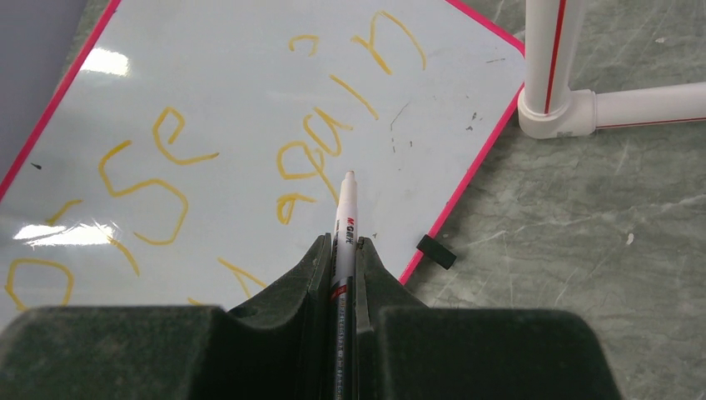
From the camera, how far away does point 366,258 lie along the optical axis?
0.110m

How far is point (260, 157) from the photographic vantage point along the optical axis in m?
0.274

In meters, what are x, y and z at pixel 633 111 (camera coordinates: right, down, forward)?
(0.188, -0.060, 0.245)

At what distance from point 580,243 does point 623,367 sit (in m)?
0.085

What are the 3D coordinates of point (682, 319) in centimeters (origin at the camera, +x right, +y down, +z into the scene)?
(21.1, 7.9, 23.3)

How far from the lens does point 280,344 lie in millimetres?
47

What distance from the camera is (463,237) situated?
299mm

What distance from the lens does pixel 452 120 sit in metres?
0.277

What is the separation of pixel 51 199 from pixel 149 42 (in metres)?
0.140

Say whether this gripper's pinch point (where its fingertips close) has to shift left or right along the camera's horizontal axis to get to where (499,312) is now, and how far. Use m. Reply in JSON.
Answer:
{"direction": "right", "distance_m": 0.019}

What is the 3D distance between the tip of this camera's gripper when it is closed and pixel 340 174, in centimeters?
13.2

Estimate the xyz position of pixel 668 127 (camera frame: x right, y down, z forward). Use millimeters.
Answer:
(222, -51, 257)

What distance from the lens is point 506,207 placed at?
290 millimetres

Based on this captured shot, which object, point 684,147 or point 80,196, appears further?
point 80,196

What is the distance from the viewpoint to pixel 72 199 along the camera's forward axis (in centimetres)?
27.1

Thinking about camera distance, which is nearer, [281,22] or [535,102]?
[535,102]

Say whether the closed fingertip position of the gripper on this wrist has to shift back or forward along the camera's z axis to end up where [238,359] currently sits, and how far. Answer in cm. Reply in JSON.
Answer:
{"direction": "back", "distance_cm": 11.2}

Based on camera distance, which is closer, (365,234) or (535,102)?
(535,102)

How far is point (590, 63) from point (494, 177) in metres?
0.118

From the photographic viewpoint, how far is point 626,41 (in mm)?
279

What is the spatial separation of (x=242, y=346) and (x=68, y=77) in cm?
32.5

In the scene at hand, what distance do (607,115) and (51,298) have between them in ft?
1.420

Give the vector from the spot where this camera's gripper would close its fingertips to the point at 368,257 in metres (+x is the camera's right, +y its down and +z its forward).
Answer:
(0.008, 0.000, -0.038)

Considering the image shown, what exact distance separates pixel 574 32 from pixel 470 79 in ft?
0.368

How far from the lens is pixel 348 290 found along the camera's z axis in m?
0.088
